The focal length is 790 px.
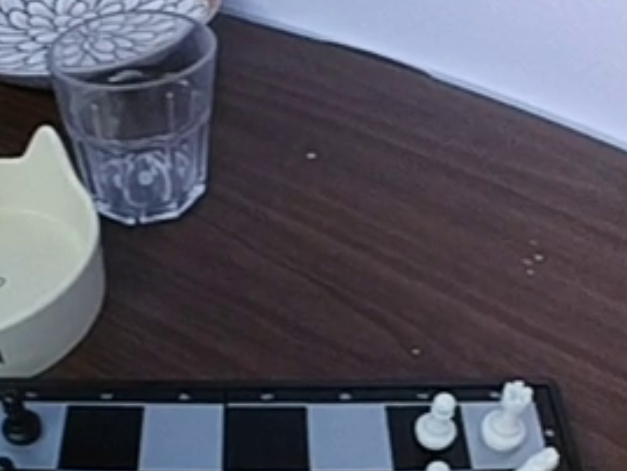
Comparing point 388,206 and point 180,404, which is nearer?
point 180,404

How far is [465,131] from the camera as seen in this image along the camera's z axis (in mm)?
503

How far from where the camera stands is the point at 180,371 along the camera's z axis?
1.110ft

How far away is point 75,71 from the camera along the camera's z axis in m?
0.393

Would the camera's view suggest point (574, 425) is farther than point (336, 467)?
Yes

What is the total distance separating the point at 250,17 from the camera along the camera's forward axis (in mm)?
633

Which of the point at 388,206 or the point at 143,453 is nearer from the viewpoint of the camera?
the point at 143,453

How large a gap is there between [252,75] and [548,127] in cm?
20.3

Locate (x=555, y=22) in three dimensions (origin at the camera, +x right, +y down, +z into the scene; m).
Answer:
(0.164, -0.146, 0.509)

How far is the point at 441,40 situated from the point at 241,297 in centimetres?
28.3

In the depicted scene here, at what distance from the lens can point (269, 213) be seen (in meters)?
0.424

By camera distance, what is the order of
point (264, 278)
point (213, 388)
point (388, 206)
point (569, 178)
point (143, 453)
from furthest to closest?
point (569, 178)
point (388, 206)
point (264, 278)
point (213, 388)
point (143, 453)

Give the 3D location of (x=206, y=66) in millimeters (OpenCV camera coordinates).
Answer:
(-49, -80, 368)

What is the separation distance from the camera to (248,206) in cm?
42.7

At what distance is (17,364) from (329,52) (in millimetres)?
345

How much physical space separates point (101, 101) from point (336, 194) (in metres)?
0.146

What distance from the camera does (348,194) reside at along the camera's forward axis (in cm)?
44.1

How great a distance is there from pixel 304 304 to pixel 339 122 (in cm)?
16.3

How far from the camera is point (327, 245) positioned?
408 millimetres

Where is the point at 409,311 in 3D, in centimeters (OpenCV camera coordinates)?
(4.6, 3.6, 37.6)

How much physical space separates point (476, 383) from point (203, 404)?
0.378 ft

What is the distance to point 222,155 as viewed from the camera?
0.464 m

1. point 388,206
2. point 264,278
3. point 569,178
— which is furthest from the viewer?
point 569,178
